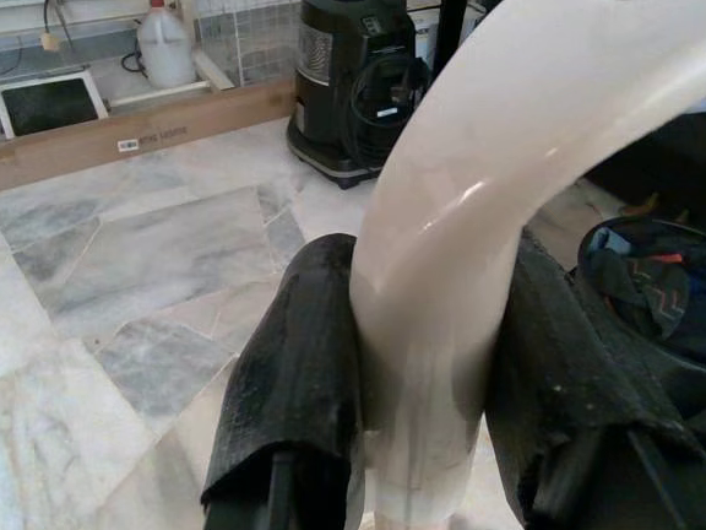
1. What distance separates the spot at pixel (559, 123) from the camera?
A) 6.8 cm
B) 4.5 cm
A
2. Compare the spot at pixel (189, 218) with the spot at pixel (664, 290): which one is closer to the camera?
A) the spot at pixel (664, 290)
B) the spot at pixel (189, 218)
A
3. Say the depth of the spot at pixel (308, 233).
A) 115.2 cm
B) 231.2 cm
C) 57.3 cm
A
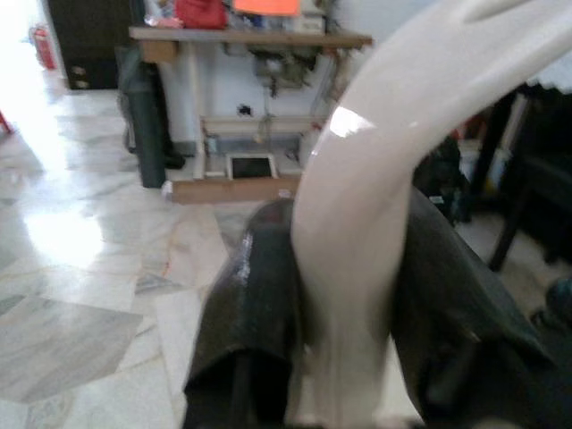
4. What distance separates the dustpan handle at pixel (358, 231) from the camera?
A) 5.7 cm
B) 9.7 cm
A
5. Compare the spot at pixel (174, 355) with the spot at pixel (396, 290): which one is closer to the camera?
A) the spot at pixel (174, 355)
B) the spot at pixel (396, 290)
B
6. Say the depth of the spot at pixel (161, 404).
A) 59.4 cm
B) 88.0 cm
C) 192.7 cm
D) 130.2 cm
B
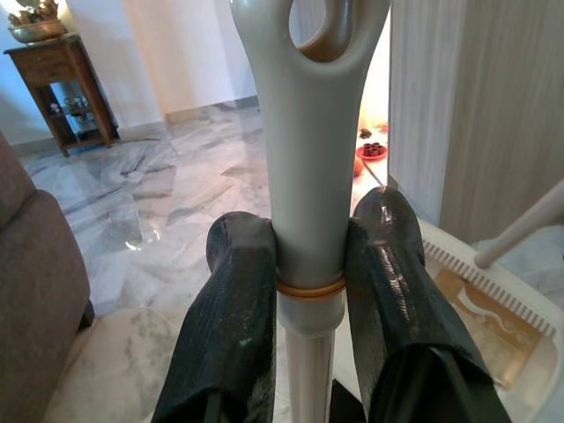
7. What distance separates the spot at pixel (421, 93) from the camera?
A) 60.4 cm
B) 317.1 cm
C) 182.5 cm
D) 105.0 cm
D
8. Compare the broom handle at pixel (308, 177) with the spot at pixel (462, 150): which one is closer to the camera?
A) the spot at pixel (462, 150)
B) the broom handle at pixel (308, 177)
B
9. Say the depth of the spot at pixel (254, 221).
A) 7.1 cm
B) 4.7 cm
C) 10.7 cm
C
